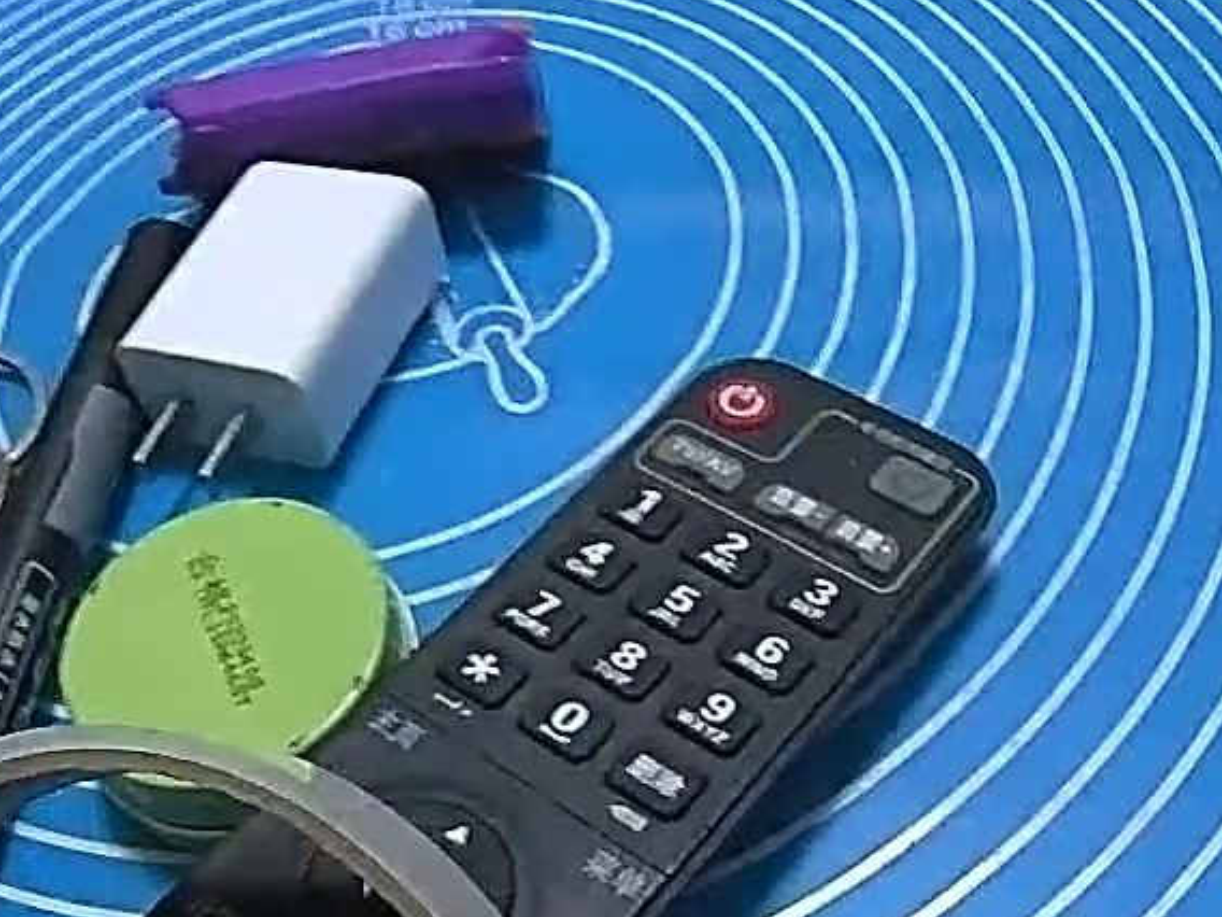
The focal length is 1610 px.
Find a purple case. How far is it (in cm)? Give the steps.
Position in the image: (356, 113)
Edges: (179, 133), (535, 85)
Span in the image = √((535 − 179)² + (133 − 85)²) = 359 px
Real span ≈ 6.2 cm
Distance from the camera = focal length × real span / span in the image = 1610 × 6.2 / 359 = 27.8 cm
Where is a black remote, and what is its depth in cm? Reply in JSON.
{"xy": [687, 627], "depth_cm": 19.6}
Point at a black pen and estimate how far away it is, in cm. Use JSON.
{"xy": [87, 433], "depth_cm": 25.0}
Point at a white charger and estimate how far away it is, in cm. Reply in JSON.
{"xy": [278, 306], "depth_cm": 24.4}
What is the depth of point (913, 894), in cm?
19.6
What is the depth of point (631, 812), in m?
0.18
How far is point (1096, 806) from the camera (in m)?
0.20
